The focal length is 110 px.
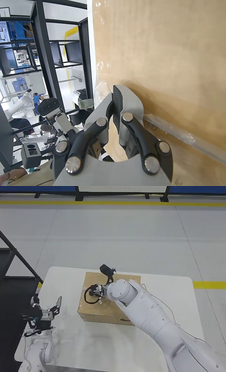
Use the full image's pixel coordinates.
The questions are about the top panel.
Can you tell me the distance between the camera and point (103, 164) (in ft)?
0.21

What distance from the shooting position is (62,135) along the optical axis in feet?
0.90

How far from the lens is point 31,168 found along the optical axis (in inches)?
9.88

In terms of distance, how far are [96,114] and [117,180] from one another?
2.14 inches

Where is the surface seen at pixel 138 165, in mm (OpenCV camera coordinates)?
(15, 43, 63)

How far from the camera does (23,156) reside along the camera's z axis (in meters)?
0.25

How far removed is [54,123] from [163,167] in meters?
0.30

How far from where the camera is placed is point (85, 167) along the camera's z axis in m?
0.06

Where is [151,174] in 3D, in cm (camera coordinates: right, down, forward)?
(2.1, 4.6, 5.8)

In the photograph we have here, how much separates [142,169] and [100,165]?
0.081 feet

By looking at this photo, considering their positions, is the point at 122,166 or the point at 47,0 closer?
the point at 122,166

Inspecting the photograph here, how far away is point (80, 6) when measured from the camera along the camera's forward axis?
527 millimetres

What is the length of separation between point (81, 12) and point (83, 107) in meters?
1.38

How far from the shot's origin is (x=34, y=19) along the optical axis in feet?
2.09

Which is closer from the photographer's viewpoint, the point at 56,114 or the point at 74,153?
the point at 74,153

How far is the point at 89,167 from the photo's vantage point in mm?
63

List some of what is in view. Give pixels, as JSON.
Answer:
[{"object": "clear tape", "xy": [191, 141]}, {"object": "cardboard box", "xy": [178, 37]}]
